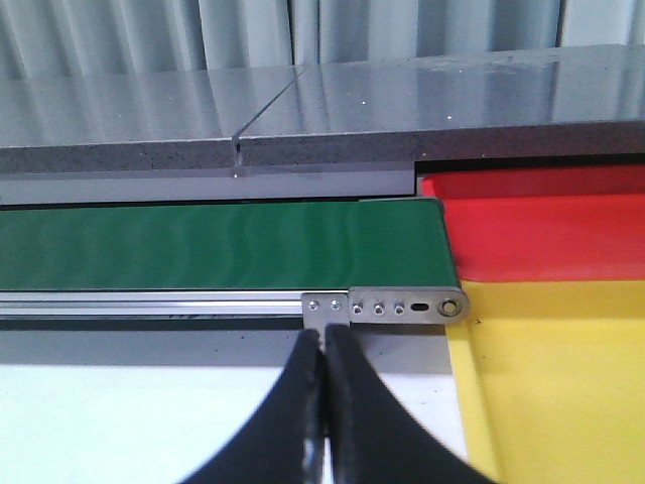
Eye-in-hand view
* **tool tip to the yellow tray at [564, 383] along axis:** 18.3 cm
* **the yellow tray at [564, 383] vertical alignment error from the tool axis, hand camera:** 14.4 cm down
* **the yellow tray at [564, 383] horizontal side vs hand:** Right
